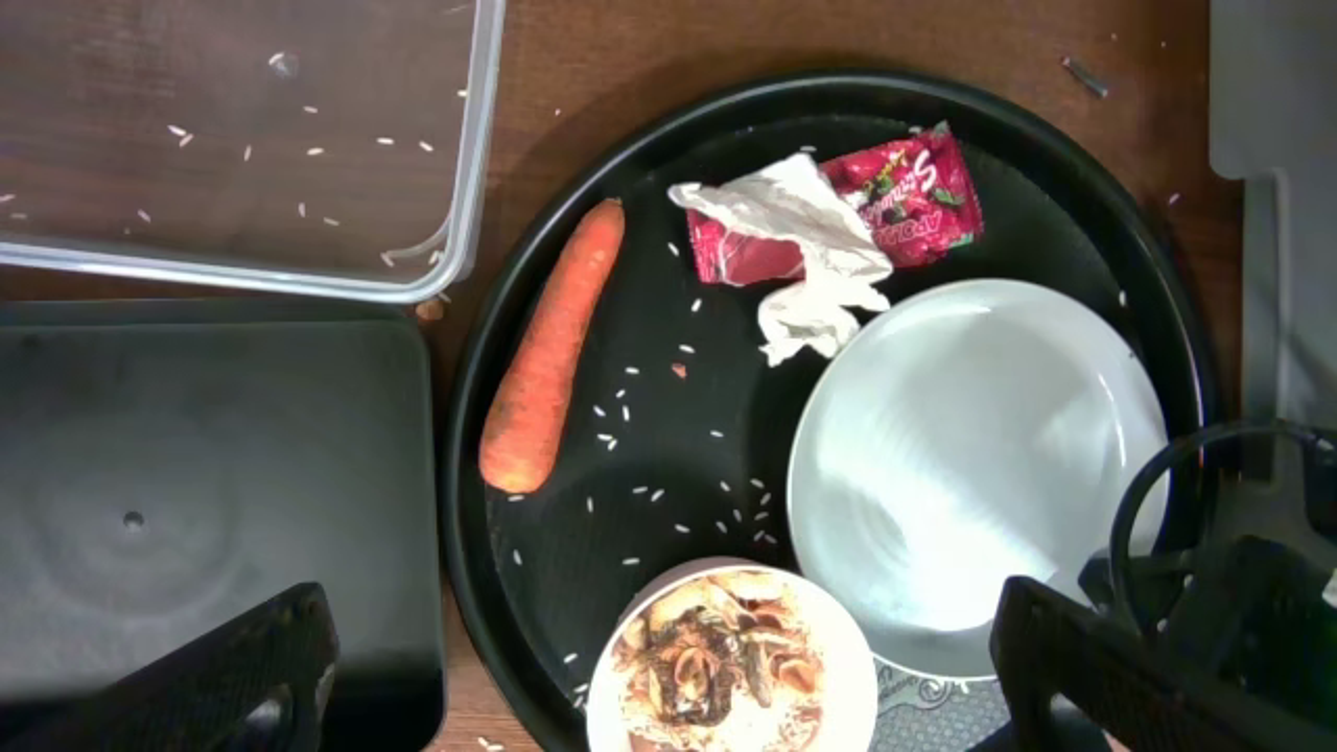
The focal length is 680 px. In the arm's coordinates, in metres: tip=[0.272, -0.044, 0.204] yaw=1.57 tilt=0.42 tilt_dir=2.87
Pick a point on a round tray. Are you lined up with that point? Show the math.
Round tray: at (650, 272)
Spot straight below the gripper: (613, 427)
Error right in the picture ≈ 0.017 m
Error up in the picture ≈ 0.069 m
Picture right, in the arm's axes = (cos(yaw), sin(yaw)) = (cos(1.57), sin(1.57)) = (0.001, 1.000)
Picture up, in the arm's axes = (-sin(yaw), cos(yaw)) = (-1.000, 0.001)
Move = error right * picture right + error up * picture up = 0.017 * (0.001, 1.000) + 0.069 * (-1.000, 0.001) = (-0.069, 0.017) m
New position = tip + move = (0.272, -0.044) + (-0.069, 0.017) = (0.203, -0.027) m
Length of the move = sqrt((-0.069)^2 + 0.017^2) = 0.071 m
Lined up (within 0.02 m)? 0.071 >= 0.02, so no
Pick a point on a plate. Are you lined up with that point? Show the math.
Plate: at (982, 460)
Spot straight below the gripper: (613, 427)
Error right in the picture ≈ 0.180 m
Error up in the picture ≈ -0.018 m
Picture right, in the arm's axes = (cos(yaw), sin(yaw)) = (cos(1.57), sin(1.57)) = (0.001, 1.000)
Picture up, in the arm's axes = (-sin(yaw), cos(yaw)) = (-1.000, 0.001)
Move = error right * picture right + error up * picture up = 0.180 * (0.001, 1.000) + (-0.018) * (-1.000, 0.001) = (0.018, 0.180) m
New position = tip + move = (0.272, -0.044) + (0.018, 0.180) = (0.290, 0.136) m
Length of the move = sqrt(0.018^2 + 0.180^2) = 0.181 m
Lined up (within 0.02 m)? 0.181 >= 0.02, so no
